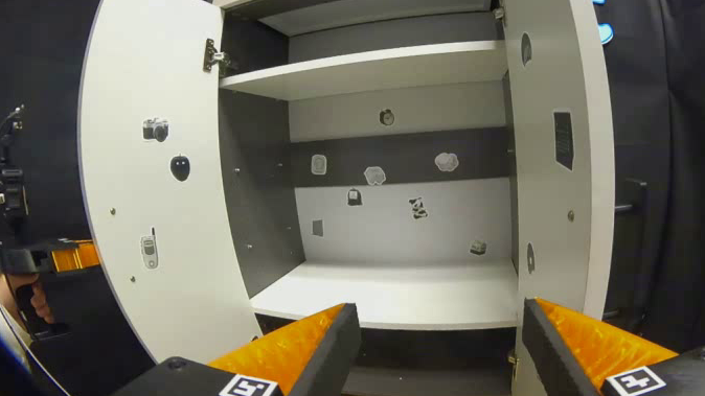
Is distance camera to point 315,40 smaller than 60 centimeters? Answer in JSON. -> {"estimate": true}
